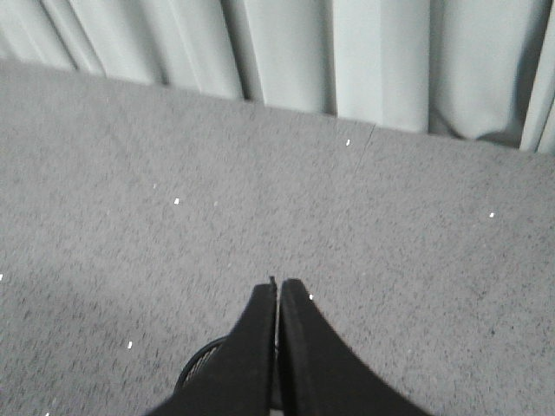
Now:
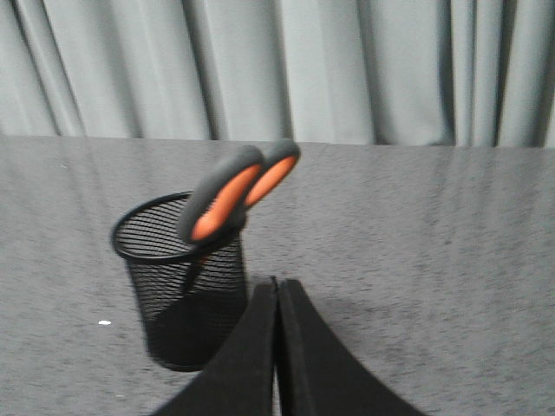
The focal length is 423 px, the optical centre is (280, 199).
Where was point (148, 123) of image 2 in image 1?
[172, 68]
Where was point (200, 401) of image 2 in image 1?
on the gripper
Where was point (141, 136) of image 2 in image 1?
[165, 81]
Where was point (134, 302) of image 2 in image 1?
hidden
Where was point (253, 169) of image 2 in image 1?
out of view
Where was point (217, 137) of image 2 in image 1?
[249, 94]
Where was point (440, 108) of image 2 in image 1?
[511, 104]
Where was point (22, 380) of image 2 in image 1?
out of view
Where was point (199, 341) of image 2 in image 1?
out of view
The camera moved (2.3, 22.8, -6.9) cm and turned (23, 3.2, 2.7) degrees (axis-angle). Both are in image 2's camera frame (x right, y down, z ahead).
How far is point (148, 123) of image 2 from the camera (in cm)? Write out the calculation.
In image 1: (172, 68)
Lens distortion: small
Corrected for the turn = (172, 68) rotated by (-23, -3.2, -2.7) degrees = (149, 247)
Shift in y = 247 - 123 = 124 px
Pixels from centre = 247 - 199 = 48 px
Depth = (focal length · move down - pixels from centre · move ahead) / shift = (423 · 22.8 - 48 · (-6.9)) / 124 = (9644.4 - (-331.2)) / 124 = 9975.6 / 124 = 80.4 cm
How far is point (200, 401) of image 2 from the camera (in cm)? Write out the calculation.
In image 1: it moves with the camera, so can't triangulate
Estimated depth ≈ 6.3 cm
